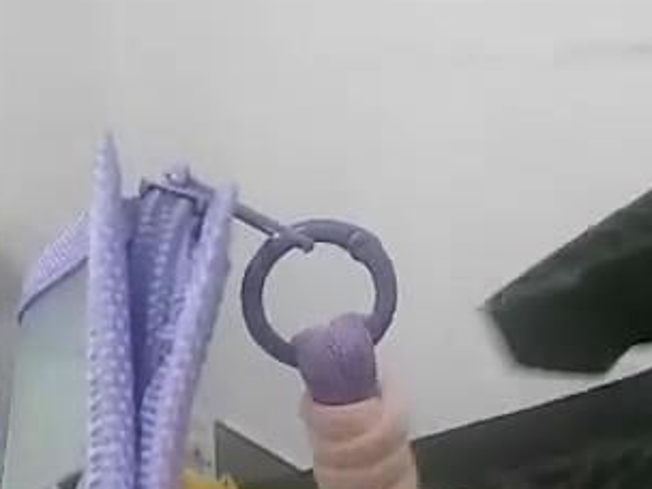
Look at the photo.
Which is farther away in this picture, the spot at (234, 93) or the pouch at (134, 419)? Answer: Probably the spot at (234, 93).
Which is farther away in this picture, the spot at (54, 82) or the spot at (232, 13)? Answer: Probably the spot at (54, 82).
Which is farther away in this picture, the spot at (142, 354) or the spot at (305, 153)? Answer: Probably the spot at (305, 153).
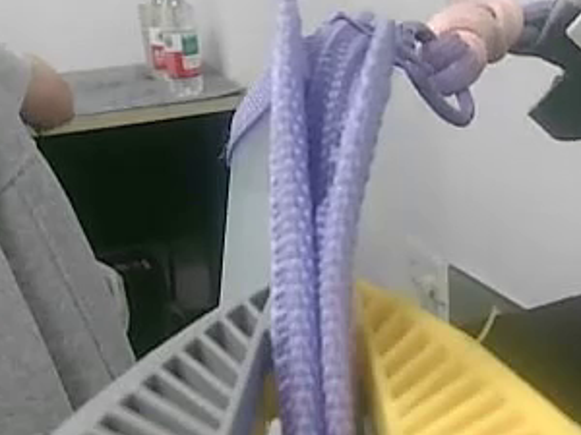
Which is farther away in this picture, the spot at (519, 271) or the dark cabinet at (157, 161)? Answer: Probably the dark cabinet at (157, 161).
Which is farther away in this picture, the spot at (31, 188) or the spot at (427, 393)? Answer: Probably the spot at (31, 188).
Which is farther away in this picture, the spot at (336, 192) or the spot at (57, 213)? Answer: Probably the spot at (57, 213).
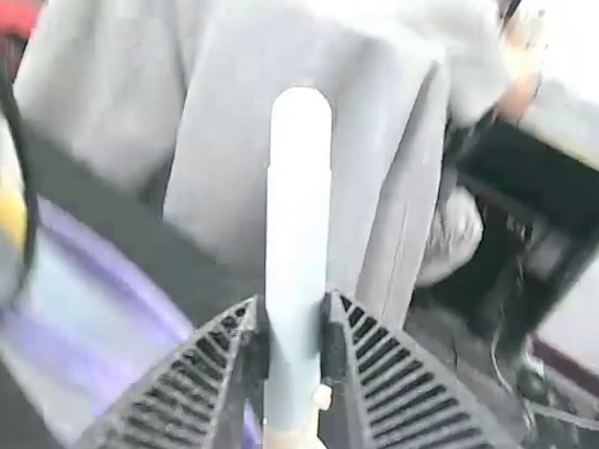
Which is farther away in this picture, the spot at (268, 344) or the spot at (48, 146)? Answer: Probably the spot at (48, 146).
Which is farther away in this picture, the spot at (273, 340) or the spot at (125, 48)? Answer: Probably the spot at (125, 48).
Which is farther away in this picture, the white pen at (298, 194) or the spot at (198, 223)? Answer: Probably the spot at (198, 223).
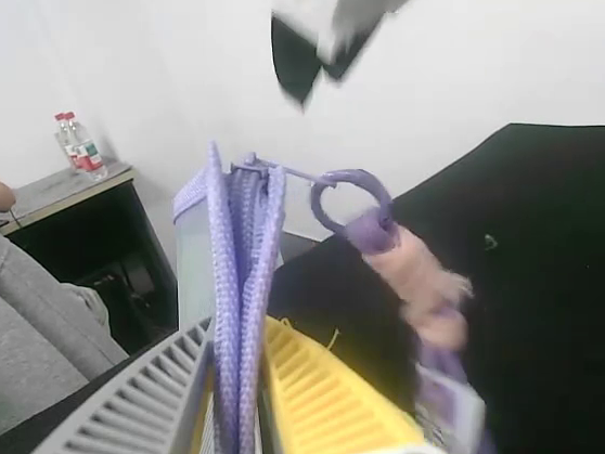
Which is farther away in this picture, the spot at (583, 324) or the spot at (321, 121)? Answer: Probably the spot at (321, 121).
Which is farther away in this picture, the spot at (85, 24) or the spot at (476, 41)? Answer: Probably the spot at (85, 24).
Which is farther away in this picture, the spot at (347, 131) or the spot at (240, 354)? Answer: Probably the spot at (347, 131).
